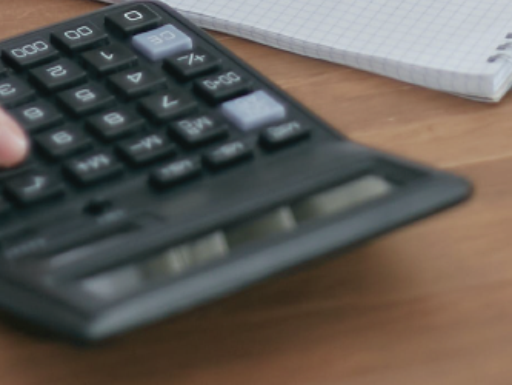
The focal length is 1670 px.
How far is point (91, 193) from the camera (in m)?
0.585
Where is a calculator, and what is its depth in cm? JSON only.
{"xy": [139, 176], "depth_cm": 59.2}
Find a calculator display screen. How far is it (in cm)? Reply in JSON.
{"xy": [234, 239], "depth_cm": 56.7}
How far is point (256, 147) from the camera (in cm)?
60.5
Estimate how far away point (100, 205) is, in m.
0.578
